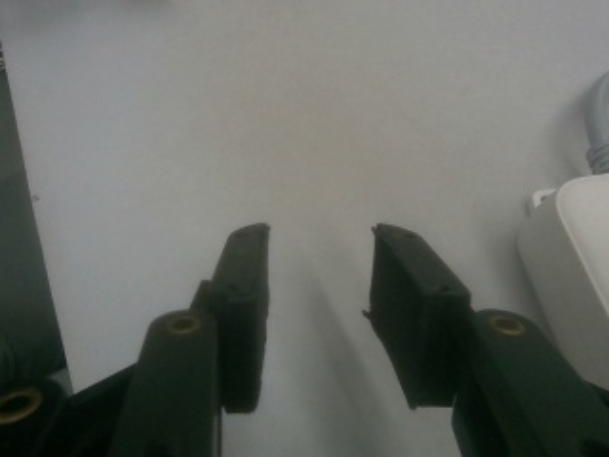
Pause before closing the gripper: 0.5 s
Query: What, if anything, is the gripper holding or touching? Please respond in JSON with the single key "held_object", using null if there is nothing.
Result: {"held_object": null}
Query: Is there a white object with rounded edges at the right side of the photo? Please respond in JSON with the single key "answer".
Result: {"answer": "yes"}
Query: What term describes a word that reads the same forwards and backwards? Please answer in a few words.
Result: A palindrome
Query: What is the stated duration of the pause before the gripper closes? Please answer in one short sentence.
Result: The stated pause before the gripper closes is 0.5 s.
Query: For this image, determine the depth of the spot near (x=606, y=258). (Unit: cm) Number only.
Result: 11.5
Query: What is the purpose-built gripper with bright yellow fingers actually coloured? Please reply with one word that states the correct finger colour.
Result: Black
